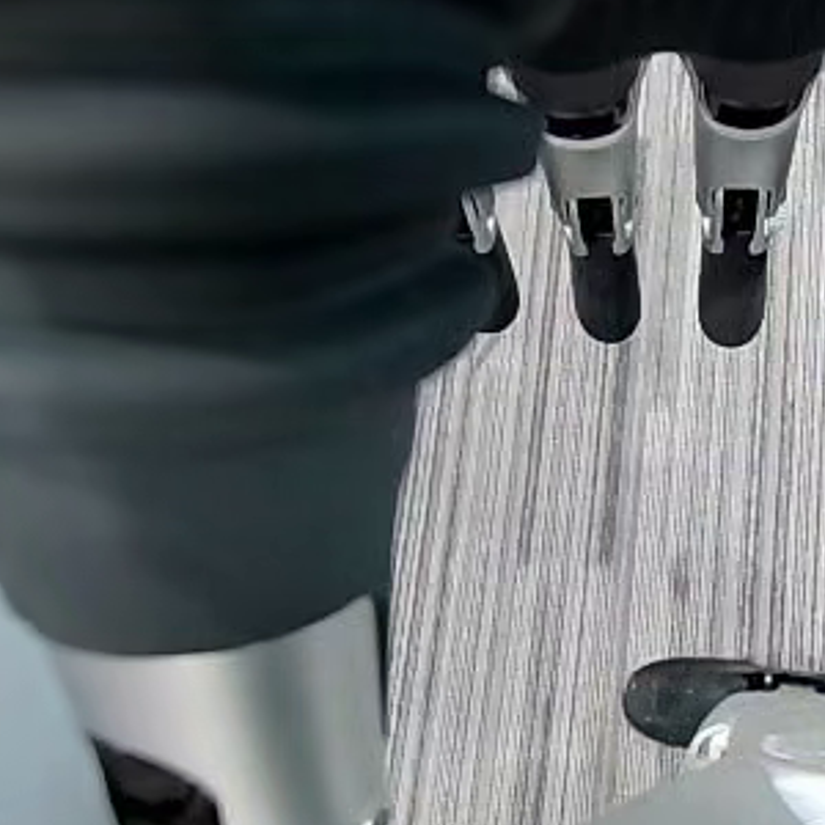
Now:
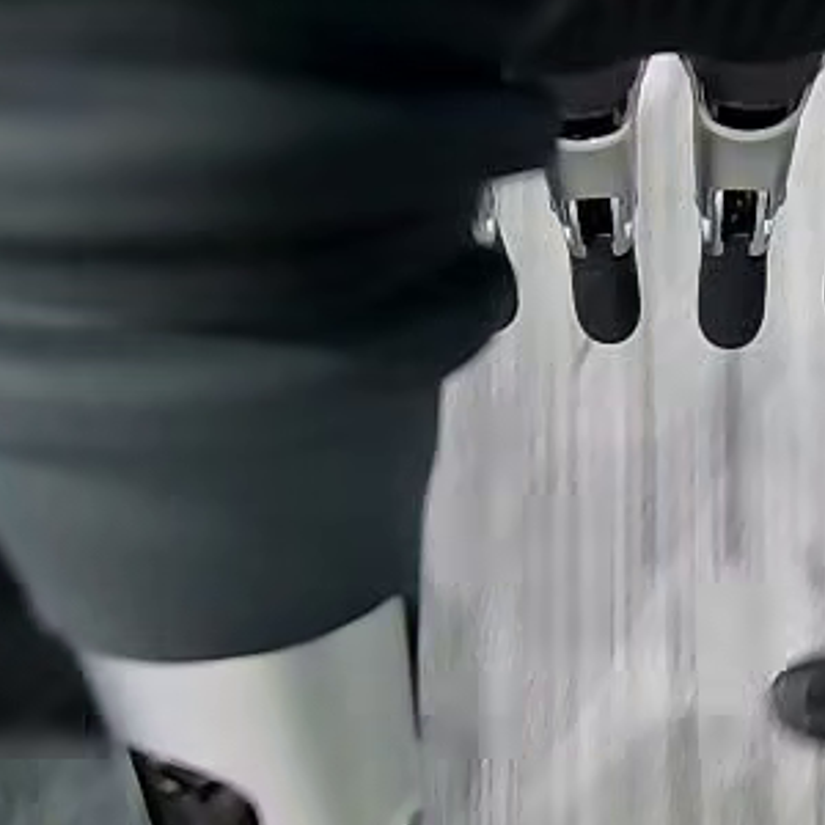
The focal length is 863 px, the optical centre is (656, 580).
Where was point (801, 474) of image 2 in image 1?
[674, 492]
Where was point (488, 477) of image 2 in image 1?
hidden
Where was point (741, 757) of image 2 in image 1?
[589, 750]
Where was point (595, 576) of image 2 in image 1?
[469, 566]
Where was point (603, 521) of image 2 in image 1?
[484, 515]
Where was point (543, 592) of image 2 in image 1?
[416, 577]
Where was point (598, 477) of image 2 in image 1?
[484, 474]
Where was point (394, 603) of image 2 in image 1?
on the gripper
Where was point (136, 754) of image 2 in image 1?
on the gripper
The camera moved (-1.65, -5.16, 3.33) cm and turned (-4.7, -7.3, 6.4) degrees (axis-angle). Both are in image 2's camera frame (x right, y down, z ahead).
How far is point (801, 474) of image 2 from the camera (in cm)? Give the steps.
Match in image 1: (674, 492)
Lens distortion: small
Corrected for the turn = (674, 492) rotated by (4.7, 7.3, -6.4) degrees = (771, 411)
Parallax in y = 411 - 474 = -63 px
Pixels from centre = 411 - 580 = -169 px
Depth = (focal length * move down - pixels from centre * move ahead) / parallax = (863 * (-5.16) - (-169) * 3.33) / (-63) = (-4453.08 - (-562.77)) / (-63) = -3890.31 / (-63) = 61.8 cm
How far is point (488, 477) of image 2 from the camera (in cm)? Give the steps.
Match in image 1: hidden, so can't triangulate
Estimated depth ~ 69.0 cm
